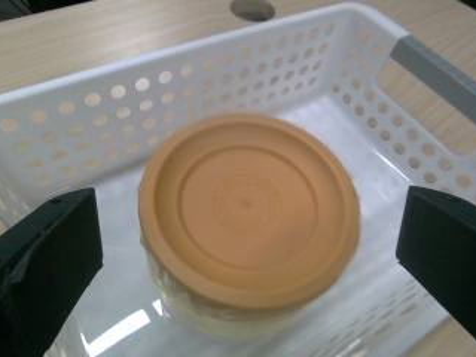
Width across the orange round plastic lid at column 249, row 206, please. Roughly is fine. About 8 centimetres
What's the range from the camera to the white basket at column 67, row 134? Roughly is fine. About 18 centimetres
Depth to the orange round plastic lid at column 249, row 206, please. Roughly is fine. About 12 centimetres
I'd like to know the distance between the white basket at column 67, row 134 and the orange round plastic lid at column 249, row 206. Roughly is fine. About 12 centimetres
